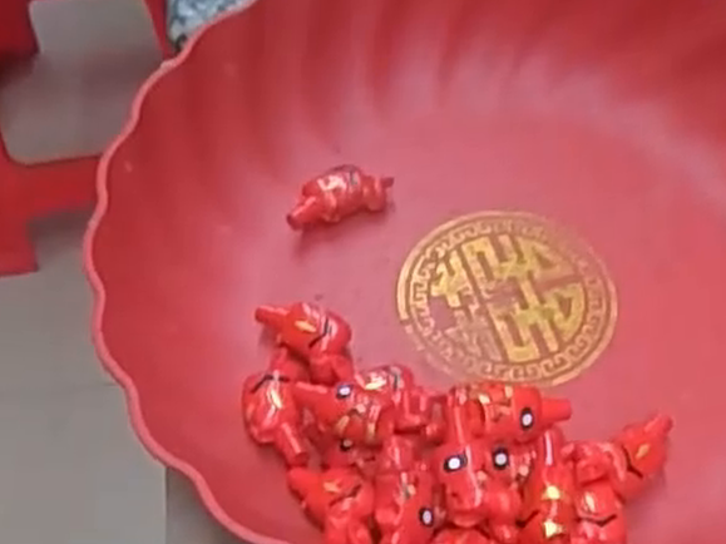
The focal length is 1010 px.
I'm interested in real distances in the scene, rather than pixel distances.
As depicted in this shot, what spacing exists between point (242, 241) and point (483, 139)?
4.02 inches

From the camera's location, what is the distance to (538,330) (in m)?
0.33

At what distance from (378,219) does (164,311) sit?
82 millimetres

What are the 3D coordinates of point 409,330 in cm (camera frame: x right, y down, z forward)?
(1.5, 1.9, 32.7)

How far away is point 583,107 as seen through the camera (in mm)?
381

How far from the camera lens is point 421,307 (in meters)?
0.33

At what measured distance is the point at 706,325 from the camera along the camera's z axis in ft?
1.09

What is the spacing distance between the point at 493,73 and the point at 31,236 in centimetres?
94.8

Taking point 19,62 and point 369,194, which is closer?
point 369,194

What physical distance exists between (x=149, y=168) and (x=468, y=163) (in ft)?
0.40

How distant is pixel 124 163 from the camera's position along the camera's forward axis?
1.038 feet

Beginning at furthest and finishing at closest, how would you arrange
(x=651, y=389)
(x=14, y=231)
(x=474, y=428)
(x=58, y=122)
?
(x=58, y=122) → (x=14, y=231) → (x=651, y=389) → (x=474, y=428)

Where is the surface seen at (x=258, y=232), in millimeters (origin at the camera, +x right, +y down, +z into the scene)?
(-36, -14, 352)

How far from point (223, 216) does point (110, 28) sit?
1.12 meters

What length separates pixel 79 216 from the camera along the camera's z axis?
3.882 ft

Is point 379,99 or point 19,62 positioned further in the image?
point 19,62

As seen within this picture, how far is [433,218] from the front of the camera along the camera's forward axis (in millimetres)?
355

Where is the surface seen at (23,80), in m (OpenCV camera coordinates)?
(-0.461, -0.259, 1.415)

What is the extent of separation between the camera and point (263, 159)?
14.37 inches

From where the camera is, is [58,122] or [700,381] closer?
[700,381]

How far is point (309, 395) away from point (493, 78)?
15.6 cm

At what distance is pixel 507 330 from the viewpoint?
327mm

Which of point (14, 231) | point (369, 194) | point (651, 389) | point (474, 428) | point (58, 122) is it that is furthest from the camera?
point (58, 122)
